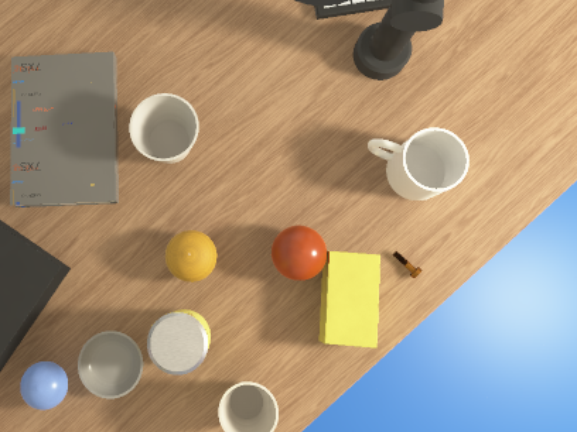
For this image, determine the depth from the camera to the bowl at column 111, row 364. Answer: 79.7 cm
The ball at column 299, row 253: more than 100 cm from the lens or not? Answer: no
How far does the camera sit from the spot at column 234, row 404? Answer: 80.7 cm
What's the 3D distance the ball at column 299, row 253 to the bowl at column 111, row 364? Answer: 27.3 cm
